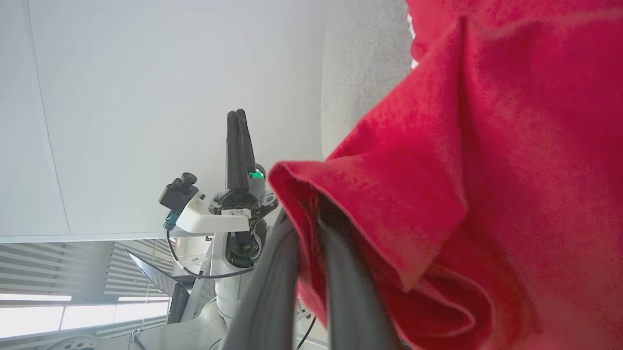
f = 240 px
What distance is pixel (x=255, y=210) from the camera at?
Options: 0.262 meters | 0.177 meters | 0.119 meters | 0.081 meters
0.262 meters
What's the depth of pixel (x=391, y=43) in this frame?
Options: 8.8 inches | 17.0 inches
8.8 inches
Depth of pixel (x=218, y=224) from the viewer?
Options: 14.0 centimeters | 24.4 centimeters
24.4 centimeters
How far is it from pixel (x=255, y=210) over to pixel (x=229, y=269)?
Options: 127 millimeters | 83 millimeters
83 millimeters
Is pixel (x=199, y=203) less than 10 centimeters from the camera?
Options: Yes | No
No
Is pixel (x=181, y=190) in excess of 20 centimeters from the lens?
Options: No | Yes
Yes
